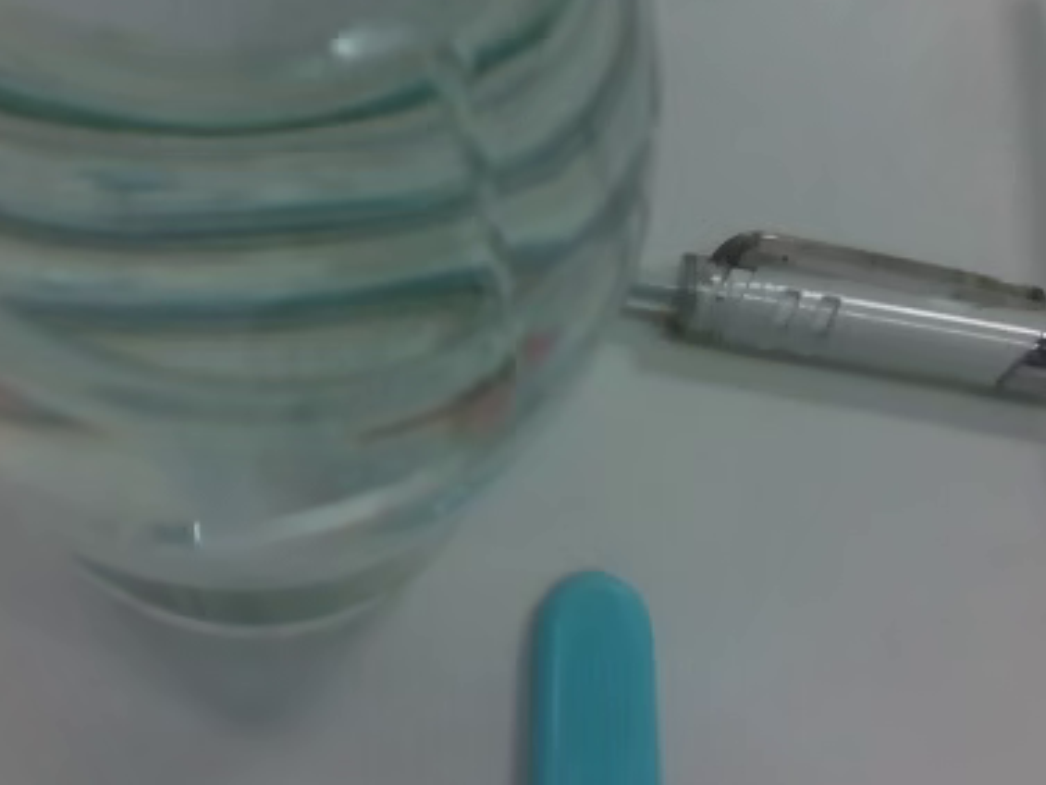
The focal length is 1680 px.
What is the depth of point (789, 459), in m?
0.229
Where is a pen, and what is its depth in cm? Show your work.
Location: (772, 295)
Endpoints: (874, 372), (893, 260)
Size in pixels = sqrt((893 - 874)^2 + (372 - 260)^2) = 114 px
Physical size ≈ 1.6 cm
Distance = focal length * physical size / size in pixels = 1680 * 1.6 / 114 = 23.6 cm
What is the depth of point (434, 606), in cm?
22.3
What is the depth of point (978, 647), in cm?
22.3
